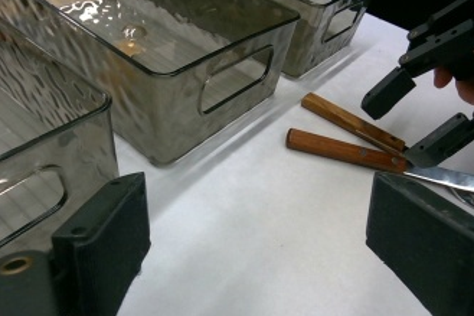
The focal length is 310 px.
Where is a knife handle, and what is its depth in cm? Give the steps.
Position in the image: (304, 142)
Edge pixels: (286, 137), (405, 167)
Apparent span = sqrt((405 - 286)^2 + (167 - 137)^2) = 123 px
Real span: about 9.9 cm
Distance from the camera = focal length * real span / apparent span = 310 * 9.9 / 123 = 25.0 cm
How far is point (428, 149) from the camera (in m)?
0.200
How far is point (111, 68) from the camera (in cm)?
18.9
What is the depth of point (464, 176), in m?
0.256
